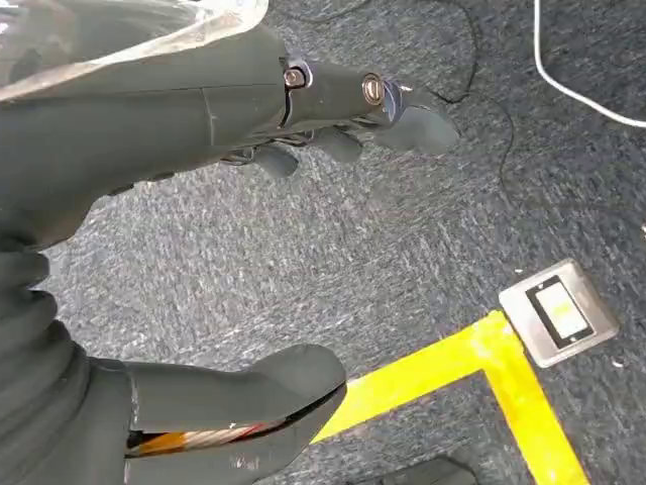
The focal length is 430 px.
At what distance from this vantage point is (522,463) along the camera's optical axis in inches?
21.53

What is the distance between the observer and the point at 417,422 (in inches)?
23.65

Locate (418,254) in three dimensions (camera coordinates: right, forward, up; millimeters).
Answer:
(144, 644, -17)

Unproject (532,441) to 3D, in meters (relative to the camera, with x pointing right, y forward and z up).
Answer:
(0.276, 0.547, -0.261)

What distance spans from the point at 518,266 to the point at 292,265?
0.34 m

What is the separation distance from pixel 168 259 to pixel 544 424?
65.5 cm

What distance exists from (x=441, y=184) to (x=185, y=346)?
1.651ft

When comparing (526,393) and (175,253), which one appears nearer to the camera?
(526,393)

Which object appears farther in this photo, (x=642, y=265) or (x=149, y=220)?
(x=149, y=220)

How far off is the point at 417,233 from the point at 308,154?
0.23 m

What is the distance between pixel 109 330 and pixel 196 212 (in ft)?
0.88

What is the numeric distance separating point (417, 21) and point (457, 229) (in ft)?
1.20

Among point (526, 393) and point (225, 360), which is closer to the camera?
point (526, 393)

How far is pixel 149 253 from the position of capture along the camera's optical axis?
81.1cm

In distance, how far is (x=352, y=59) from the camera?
0.74m

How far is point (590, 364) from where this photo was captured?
1.772 feet

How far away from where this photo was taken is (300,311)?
2.269 ft

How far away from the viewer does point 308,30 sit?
0.78 m

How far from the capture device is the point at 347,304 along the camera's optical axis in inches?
26.27

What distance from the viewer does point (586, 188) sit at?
1.912 ft

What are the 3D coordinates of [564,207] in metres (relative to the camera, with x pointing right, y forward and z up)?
(0.341, 0.587, 0.049)
